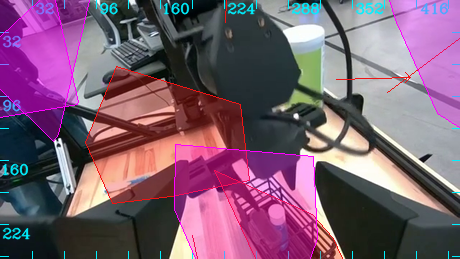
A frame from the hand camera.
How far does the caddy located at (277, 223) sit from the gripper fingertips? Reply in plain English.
From the end effector fingertips to the caddy located at (277, 223) it is 25.3 centimetres.
